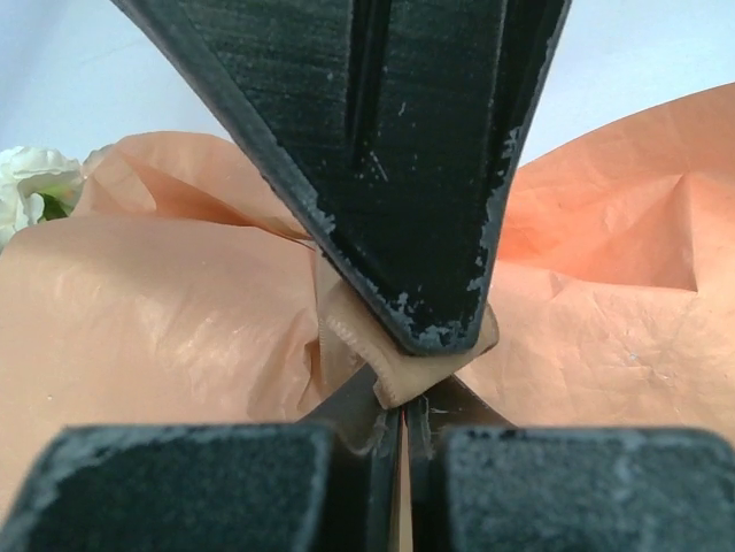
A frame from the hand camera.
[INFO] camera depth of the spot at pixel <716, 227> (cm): 14.2
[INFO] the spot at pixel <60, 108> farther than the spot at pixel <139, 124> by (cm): 9.4
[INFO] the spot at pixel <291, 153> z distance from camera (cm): 6.7
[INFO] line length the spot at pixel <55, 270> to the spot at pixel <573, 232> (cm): 18.5
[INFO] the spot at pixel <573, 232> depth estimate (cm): 18.9
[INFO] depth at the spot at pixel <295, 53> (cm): 6.2
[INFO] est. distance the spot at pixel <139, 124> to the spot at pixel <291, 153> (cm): 45.7
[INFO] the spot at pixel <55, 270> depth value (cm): 17.0
